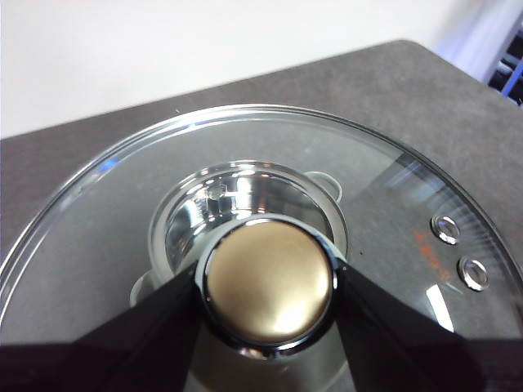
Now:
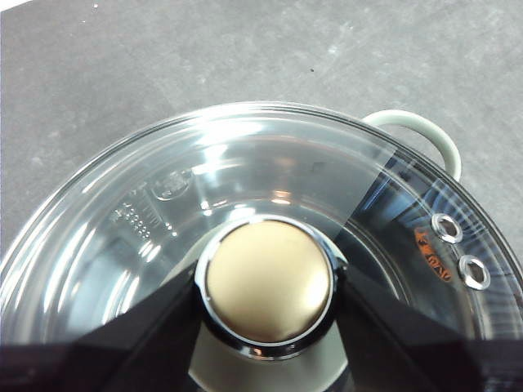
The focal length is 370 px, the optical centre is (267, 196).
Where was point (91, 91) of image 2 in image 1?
[171, 157]
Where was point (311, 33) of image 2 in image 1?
[297, 139]
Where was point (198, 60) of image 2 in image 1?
[231, 147]
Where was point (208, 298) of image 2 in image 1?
moved
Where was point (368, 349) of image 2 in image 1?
on the gripper
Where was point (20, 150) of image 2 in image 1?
[129, 181]
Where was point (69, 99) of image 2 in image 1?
[158, 159]
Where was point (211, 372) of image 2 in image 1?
moved
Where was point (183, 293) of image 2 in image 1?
on the gripper
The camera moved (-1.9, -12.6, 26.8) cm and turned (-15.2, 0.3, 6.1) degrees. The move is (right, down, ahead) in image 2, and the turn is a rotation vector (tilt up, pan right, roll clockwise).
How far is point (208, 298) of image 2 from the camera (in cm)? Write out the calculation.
In image 1: it moved, so can't triangulate
Estimated depth: about 10.2 cm
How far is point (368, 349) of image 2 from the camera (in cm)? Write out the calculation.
In image 1: it moves with the camera, so can't triangulate
Estimated depth: about 9.3 cm
